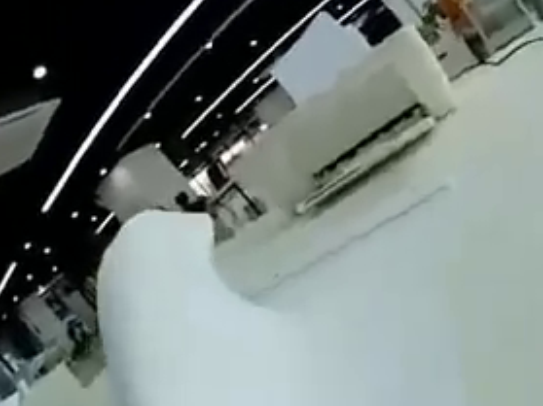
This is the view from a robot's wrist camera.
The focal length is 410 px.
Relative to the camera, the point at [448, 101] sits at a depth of 24.0 in.
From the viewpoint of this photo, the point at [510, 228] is 8.8 in away.
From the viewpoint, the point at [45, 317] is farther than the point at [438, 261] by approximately 170.6 in.
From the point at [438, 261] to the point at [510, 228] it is 2.2 in.
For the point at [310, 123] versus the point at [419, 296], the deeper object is the point at [310, 123].
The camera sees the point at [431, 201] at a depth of 14.2 in.
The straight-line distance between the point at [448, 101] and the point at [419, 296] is 18.8 in.
